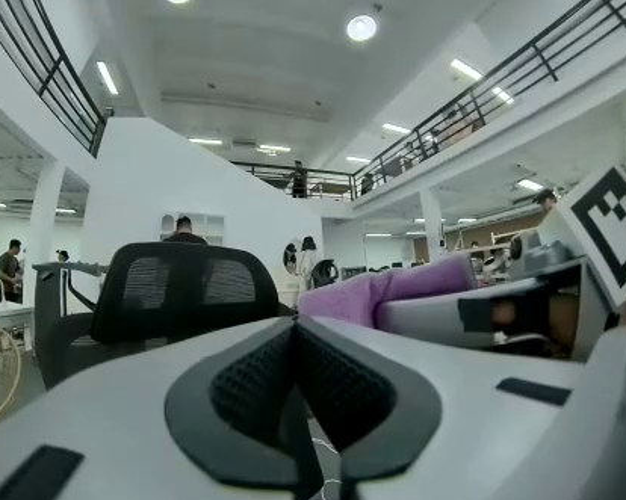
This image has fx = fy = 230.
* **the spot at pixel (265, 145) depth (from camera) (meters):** 7.3
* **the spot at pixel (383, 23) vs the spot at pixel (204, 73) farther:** spot at pixel (204, 73)
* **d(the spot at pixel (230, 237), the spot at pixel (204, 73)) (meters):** 4.5
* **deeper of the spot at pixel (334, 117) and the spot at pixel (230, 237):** spot at pixel (334, 117)
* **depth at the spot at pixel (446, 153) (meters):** 3.2
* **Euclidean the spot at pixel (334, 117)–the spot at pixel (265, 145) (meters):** 2.7
